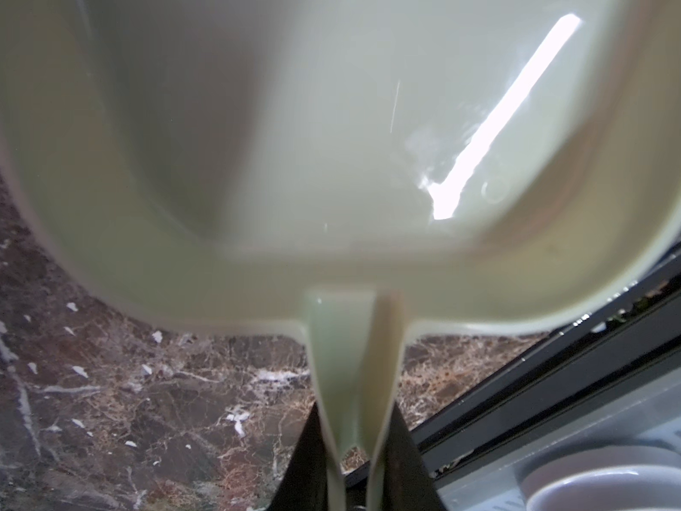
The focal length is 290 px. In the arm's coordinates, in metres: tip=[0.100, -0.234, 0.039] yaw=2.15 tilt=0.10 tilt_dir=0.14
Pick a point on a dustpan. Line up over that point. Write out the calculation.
Dustpan: pixel (519, 140)
Where the gripper would land: (355, 334)
Gap right in the picture ≈ 0.038 m
Gap up in the picture ≈ 0.078 m
Picture right, in the arm's axes = (cos(yaw), sin(yaw)) = (cos(2.15), sin(2.15)) = (-0.547, 0.837)
Picture up, in the arm's axes = (-sin(yaw), cos(yaw)) = (-0.837, -0.547)
Move = gap right × picture right + gap up × picture up = 0.038 × (-0.547, 0.837) + 0.078 × (-0.837, -0.547) = (-0.086, -0.011) m
New position = tip + move = (0.100, -0.234) + (-0.086, -0.011) = (0.014, -0.245) m
Length of the move = √((-0.086)² + (-0.011)²) = 0.087 m
Already lined up (within 0.02 m)? 0.087 ≥ 0.02, so no
